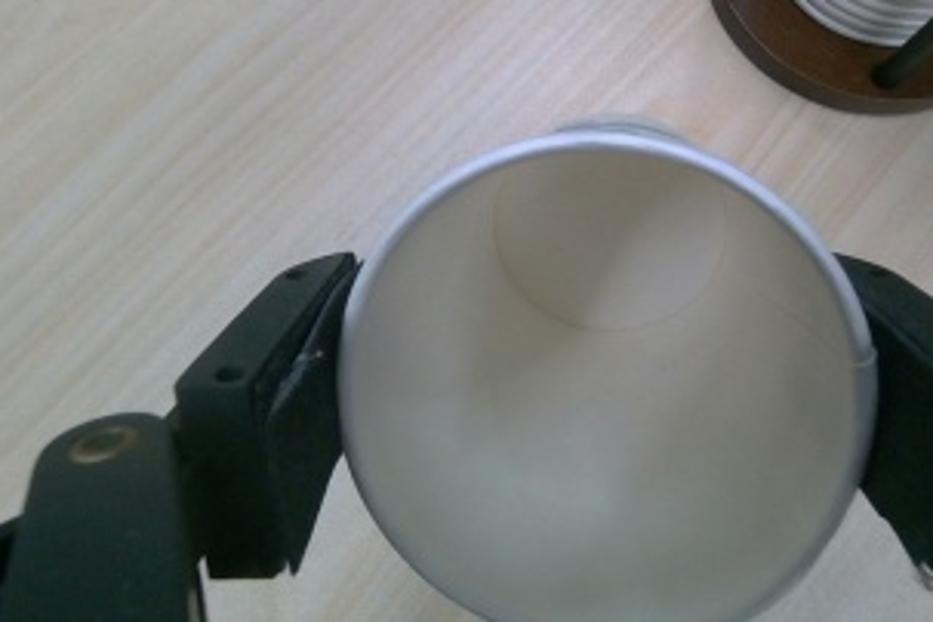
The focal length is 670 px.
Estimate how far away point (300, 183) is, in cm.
20.6
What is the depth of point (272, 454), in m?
0.068
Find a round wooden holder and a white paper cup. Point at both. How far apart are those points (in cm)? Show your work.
Round wooden holder: at (814, 60), depth ≈ 20.0 cm
White paper cup: at (608, 383), depth ≈ 12.5 cm
Offset across the image ≈ 11.0 cm
Depth offset = 20.0 - 12.5 = 7.5 cm
Total distance = √(offset across the image² + depth offset²) = √(11.0² + 7.5²) = 13.3 cm
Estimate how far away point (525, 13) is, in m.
0.217
